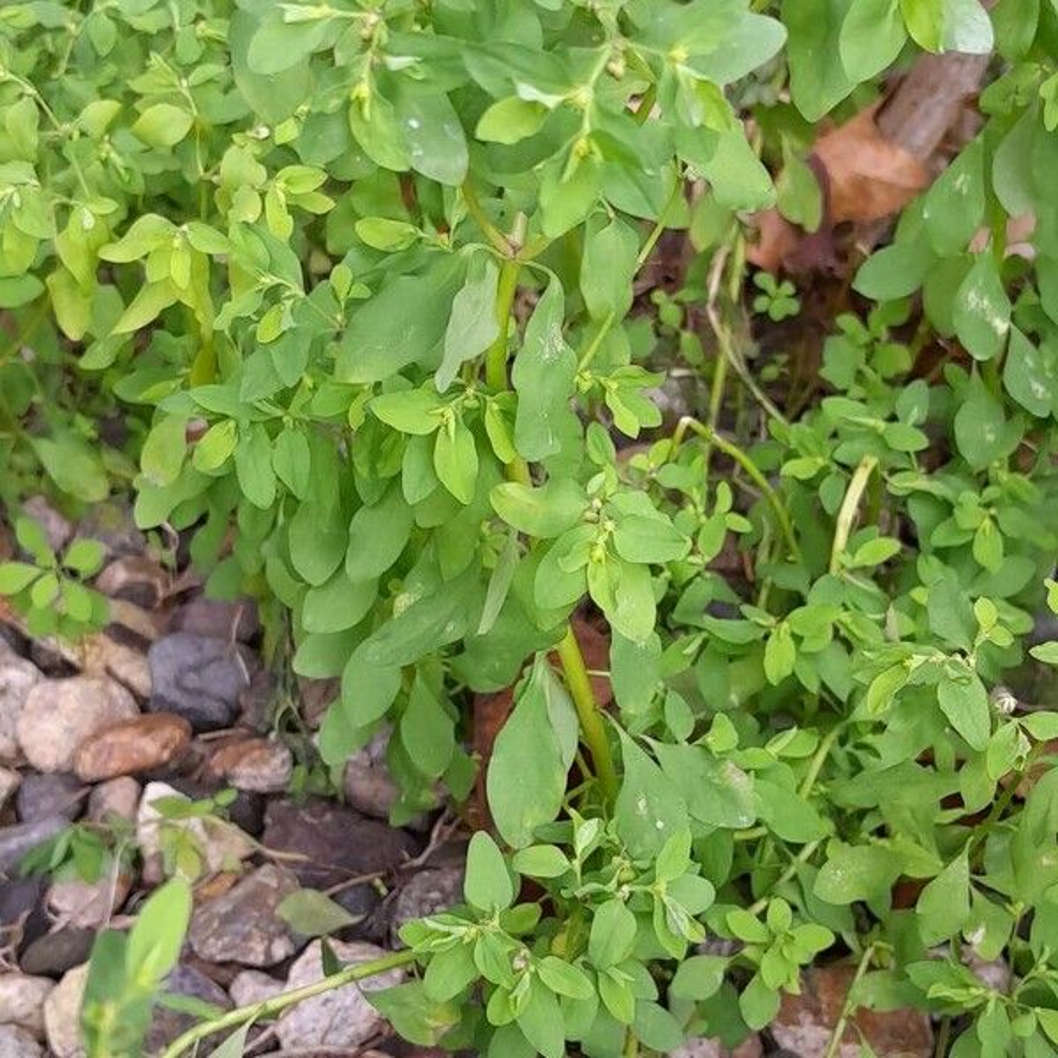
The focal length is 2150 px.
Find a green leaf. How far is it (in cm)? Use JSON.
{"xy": [531, 757], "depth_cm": 32.9}
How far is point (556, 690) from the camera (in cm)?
33.9
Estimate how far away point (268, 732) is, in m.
0.420
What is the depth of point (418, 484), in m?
0.314
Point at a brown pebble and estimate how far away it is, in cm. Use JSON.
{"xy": [133, 746], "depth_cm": 41.3}
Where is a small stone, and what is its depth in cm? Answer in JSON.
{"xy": [334, 841], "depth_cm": 40.3}
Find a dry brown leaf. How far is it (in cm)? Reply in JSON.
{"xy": [866, 171], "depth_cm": 46.0}
